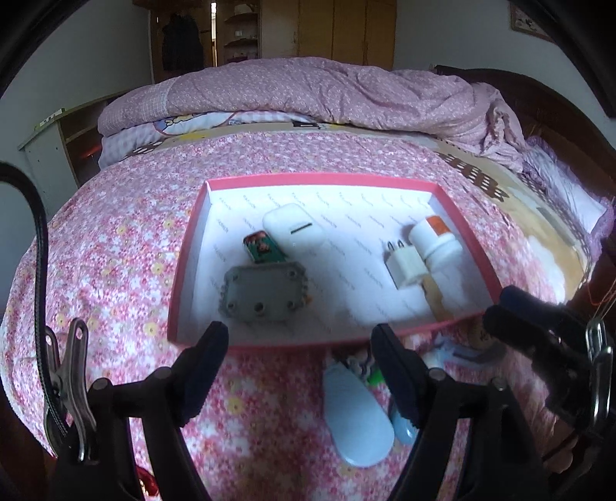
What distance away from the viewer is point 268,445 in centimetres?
12.1

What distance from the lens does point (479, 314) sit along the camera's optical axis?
6.04 inches

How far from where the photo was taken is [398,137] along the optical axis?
24.19 inches

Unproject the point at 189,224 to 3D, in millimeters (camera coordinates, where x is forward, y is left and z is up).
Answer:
(187, 94, 34)

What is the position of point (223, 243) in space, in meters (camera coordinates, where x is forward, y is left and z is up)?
(0.213, 0.070, 0.019)

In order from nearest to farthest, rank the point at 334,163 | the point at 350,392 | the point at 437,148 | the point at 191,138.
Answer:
1. the point at 350,392
2. the point at 334,163
3. the point at 191,138
4. the point at 437,148

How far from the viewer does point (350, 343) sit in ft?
0.470

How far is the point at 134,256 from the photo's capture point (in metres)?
0.203

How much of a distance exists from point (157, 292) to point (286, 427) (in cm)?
15.4

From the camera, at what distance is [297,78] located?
57.2 cm

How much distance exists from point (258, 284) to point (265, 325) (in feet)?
0.102

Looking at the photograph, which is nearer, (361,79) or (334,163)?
(334,163)

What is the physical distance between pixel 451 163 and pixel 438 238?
1.624ft

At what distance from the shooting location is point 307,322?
0.174 m

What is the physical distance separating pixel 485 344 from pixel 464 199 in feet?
0.912

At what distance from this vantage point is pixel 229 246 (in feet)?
0.693

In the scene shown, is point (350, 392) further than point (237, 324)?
No

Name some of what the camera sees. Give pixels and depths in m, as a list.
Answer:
- folded pink quilt [327,92]: 0.584 m
- white plug adapter [404,266]: 0.181 m
- pink-rimmed box [308,179]: 0.244 m
- grey module [264,291]: 0.171 m
- white earbud case [295,227]: 0.200 m
- green lighter [262,246]: 0.199 m
